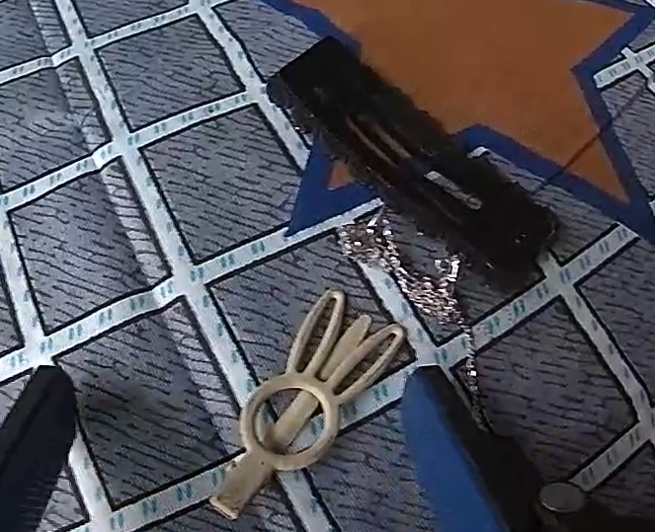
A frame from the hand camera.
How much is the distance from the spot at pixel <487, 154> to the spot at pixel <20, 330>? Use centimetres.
12.6 cm
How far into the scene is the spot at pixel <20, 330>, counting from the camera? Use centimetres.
12.8 cm
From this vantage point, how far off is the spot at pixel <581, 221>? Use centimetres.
15.1 cm
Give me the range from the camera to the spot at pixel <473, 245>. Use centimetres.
14.0 cm
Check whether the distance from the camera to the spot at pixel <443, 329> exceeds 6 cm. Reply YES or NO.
YES
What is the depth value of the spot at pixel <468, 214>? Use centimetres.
14.3 cm
